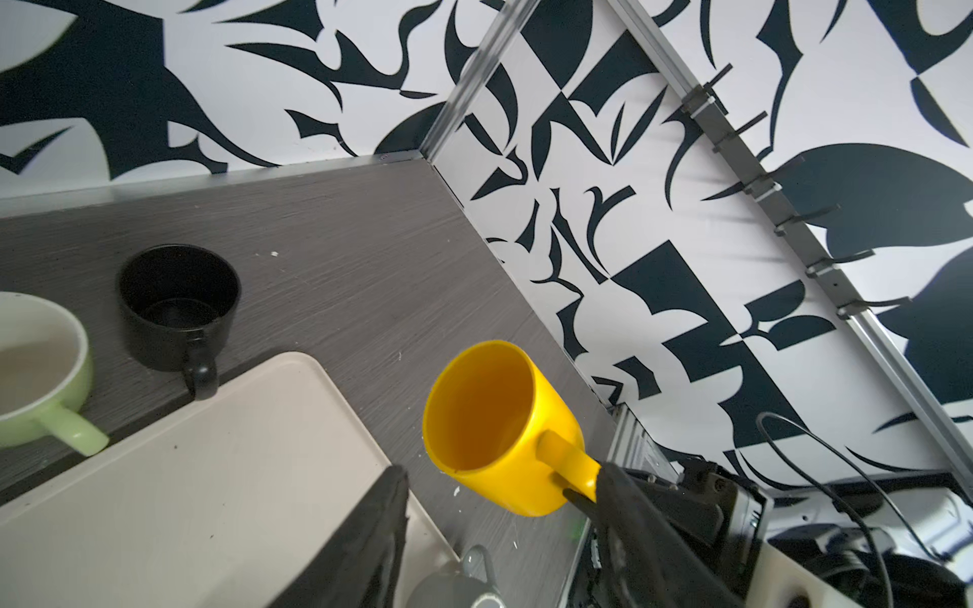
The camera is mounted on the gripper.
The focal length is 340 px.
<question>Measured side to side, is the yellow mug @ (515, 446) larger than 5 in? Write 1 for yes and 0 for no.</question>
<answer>0</answer>
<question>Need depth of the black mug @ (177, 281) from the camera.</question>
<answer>340 mm</answer>
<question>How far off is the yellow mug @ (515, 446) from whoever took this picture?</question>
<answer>174 mm</answer>
